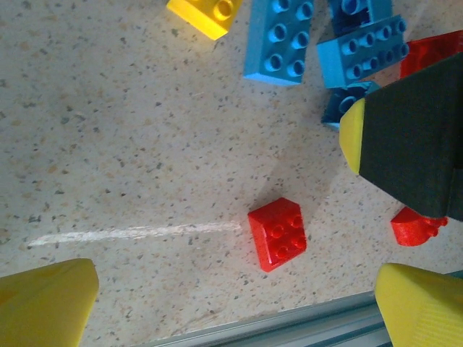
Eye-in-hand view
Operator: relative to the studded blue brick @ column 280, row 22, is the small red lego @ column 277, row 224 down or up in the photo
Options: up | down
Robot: down
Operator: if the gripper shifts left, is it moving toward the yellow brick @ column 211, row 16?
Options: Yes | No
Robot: Yes
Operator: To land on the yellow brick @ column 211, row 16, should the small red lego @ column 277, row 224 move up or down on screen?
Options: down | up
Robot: up
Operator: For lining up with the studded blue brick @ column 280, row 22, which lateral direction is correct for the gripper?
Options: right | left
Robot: right
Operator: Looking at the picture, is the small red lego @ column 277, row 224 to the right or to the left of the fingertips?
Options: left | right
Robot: right
